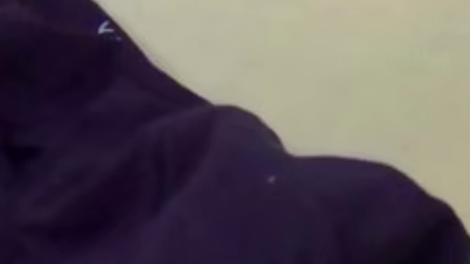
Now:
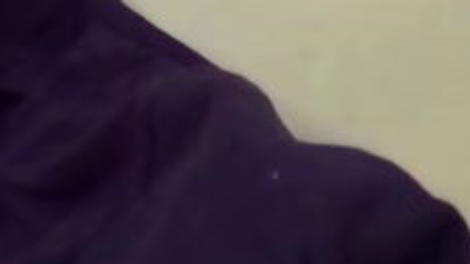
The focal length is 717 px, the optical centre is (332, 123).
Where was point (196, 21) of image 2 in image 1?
[219, 79]
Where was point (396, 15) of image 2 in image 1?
[416, 76]
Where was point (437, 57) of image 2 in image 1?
[456, 118]
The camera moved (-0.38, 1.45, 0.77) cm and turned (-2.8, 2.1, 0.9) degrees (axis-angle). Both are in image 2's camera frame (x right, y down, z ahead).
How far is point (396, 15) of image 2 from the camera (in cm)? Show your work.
Same point in image 1: (416, 76)
Lens distortion: small
Without the rotation = (416, 76) rotated by (2.8, -2.1, -0.9) degrees = (389, 40)
Parallax in y = 40 - 15 = 25 px
Pixels from centre = 40 - 123 = -83 px
Depth = (focal length * move down - pixels from centre * move ahead) / parallax = (717 * 1.45 - (-83) * 0.77) / 25 = (1039.65 - (-63.91)) / 25 = 1103.56 / 25 = 44.1 cm
